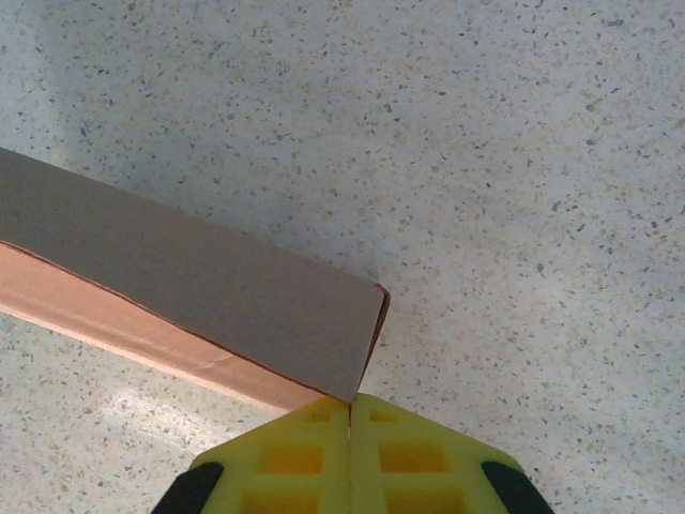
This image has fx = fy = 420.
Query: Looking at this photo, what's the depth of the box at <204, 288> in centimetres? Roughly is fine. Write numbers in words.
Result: ten centimetres
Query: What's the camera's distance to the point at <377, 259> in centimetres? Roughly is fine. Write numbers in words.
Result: twenty-two centimetres
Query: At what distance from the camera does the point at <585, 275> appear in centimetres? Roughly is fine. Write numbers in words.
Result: twenty-one centimetres
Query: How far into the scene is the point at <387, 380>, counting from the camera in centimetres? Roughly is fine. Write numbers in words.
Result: twenty-one centimetres
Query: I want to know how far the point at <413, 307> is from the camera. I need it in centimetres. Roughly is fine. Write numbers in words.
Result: twenty-one centimetres
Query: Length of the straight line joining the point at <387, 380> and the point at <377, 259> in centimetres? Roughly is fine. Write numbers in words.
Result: six centimetres
